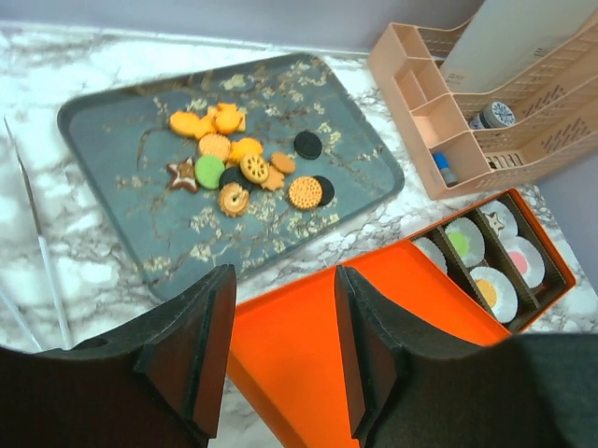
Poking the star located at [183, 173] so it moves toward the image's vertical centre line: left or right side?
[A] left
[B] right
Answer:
A
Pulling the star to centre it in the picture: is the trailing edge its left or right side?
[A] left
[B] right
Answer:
A
